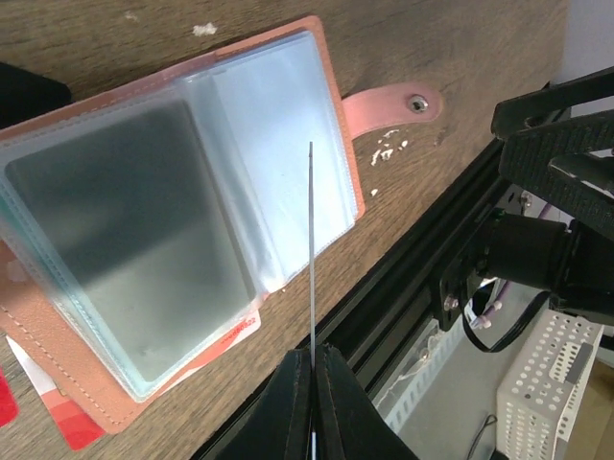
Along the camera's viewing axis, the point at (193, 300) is 13.7 centimeters out.
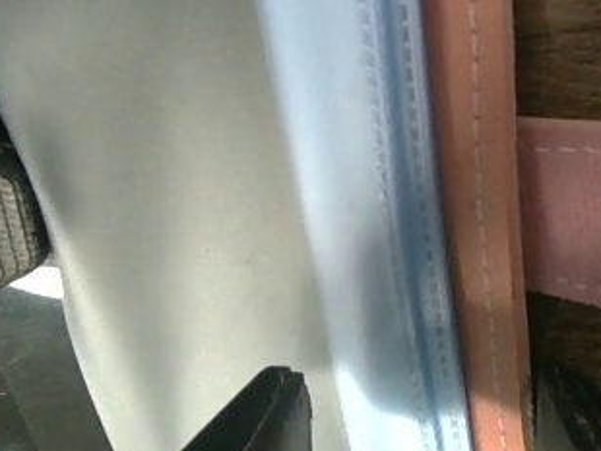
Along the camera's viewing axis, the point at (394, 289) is 8.8 centimeters out.
